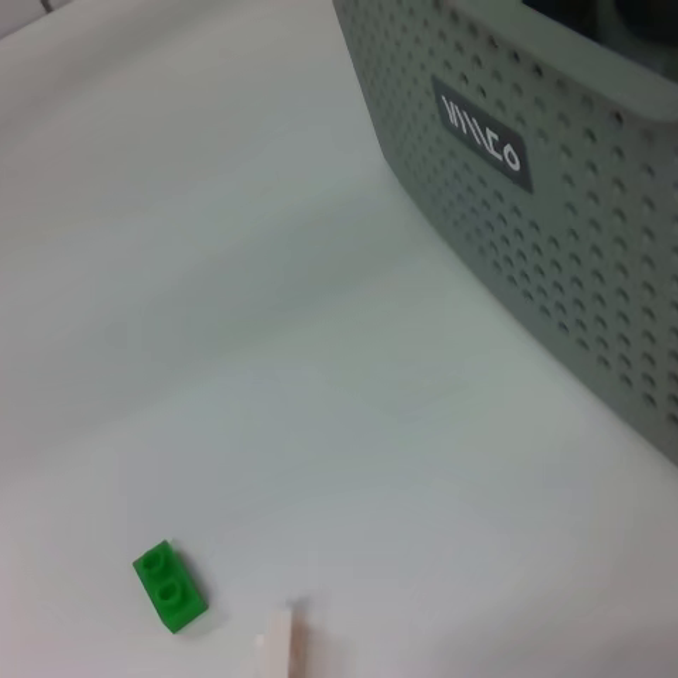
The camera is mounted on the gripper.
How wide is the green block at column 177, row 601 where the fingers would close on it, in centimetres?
Approx. 1.6 centimetres.
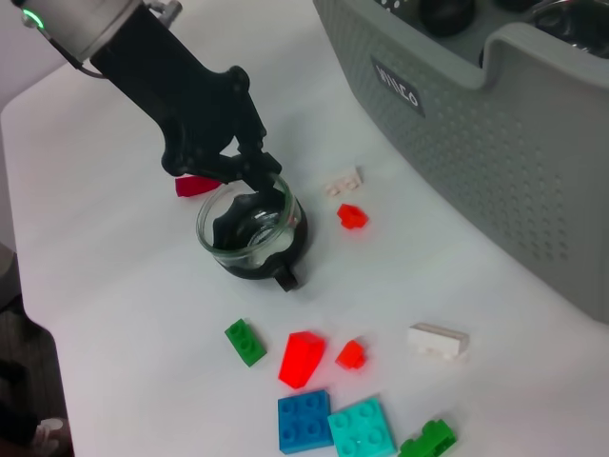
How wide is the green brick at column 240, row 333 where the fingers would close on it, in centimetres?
Approx. 1.6 centimetres.
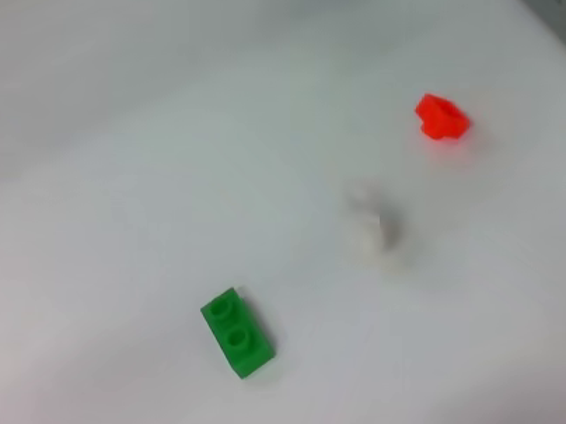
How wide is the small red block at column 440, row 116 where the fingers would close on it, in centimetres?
Approx. 2.1 centimetres.
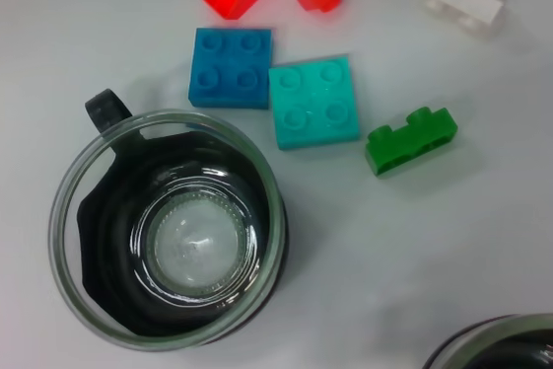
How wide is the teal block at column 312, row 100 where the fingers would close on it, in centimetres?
Approx. 3.1 centimetres.
